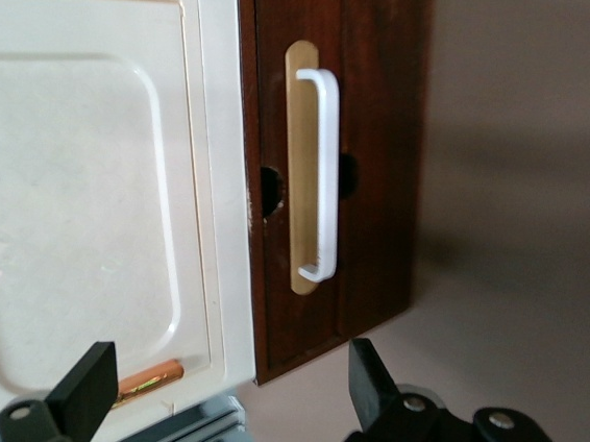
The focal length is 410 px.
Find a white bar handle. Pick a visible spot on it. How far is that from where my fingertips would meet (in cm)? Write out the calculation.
Where the fingertips would meet: pixel (229, 326), depth ≈ 16.3 cm
White bar handle: pixel (324, 81), depth ≈ 27.8 cm
Forward = object depth - fingertip depth = 27.8 - 16.3 = 11.5 cm
Right of the fingertips ≈ 5.7 cm
Down from the fingertips ≈ -13.2 cm
Distance = sqrt(forward^2 + right^2 + down^2) = sqrt(11.5^2 + 5.7^2 + (-13.2)^2) = 18.4 cm
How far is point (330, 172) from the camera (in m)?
0.30
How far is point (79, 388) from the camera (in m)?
0.12
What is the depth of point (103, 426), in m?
0.29
